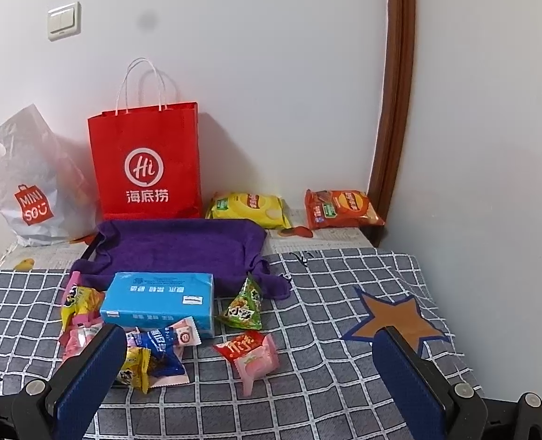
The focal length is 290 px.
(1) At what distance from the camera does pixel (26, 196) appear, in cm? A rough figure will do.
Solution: ~46 cm
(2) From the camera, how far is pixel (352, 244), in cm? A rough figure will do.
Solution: ~63 cm
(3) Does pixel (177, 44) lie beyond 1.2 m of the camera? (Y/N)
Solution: N
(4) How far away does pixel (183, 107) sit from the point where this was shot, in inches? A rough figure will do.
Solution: ~23 in
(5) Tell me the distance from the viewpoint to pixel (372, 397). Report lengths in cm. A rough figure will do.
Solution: ~30 cm
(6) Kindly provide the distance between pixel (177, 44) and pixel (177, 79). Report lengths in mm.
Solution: ~85 mm
